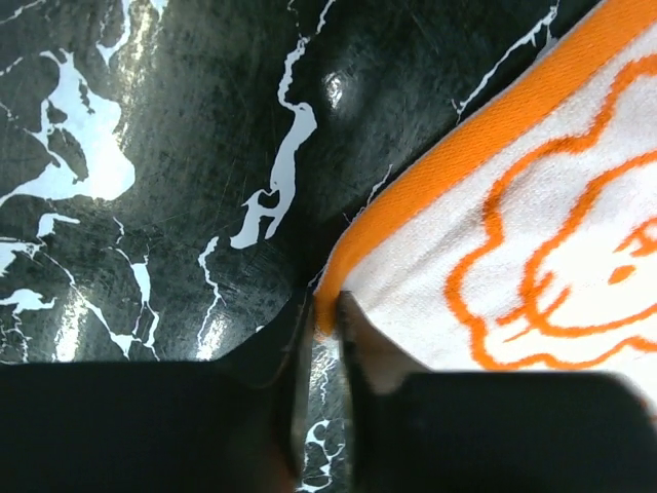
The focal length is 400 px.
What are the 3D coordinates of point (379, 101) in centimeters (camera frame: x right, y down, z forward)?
(1.4, -4.3, 11.5)

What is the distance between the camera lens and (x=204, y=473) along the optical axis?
0.112ft

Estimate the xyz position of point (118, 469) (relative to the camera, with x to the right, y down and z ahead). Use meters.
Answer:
(-0.015, 0.016, 0.029)

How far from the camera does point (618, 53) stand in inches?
4.43

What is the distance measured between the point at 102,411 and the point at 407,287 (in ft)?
0.422

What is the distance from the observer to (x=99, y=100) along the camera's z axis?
0.103 metres

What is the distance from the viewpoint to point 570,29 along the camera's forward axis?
111 mm

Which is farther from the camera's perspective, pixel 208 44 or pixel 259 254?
pixel 259 254

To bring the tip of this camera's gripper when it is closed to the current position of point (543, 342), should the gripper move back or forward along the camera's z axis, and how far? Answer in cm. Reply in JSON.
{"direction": "forward", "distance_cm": 3.4}

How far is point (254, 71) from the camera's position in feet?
0.345

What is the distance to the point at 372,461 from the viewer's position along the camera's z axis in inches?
2.49

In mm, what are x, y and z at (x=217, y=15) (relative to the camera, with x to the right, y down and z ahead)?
(-28, -57, 97)

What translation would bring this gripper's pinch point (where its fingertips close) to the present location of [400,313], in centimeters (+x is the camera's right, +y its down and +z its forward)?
(3.0, 0.6, 0.9)

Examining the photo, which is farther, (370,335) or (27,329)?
(27,329)

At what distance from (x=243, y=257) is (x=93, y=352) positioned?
2.84 inches

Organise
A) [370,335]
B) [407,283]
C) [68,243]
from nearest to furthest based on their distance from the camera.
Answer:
1. [370,335]
2. [68,243]
3. [407,283]

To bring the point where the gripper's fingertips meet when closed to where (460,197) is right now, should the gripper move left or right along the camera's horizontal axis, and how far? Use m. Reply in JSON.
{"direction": "right", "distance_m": 0.045}

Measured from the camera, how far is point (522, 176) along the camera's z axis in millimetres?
132

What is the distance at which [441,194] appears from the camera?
0.131 metres

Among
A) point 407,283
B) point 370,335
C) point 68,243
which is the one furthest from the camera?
point 407,283

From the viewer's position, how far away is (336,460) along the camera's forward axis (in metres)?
0.222

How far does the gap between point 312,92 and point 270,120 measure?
14 mm

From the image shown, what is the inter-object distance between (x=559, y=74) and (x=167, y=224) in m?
0.125

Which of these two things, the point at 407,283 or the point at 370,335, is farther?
the point at 407,283

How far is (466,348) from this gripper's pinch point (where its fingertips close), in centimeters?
7.3

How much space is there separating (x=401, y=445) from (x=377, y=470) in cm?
1.8

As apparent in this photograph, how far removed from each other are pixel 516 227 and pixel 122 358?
0.513 ft
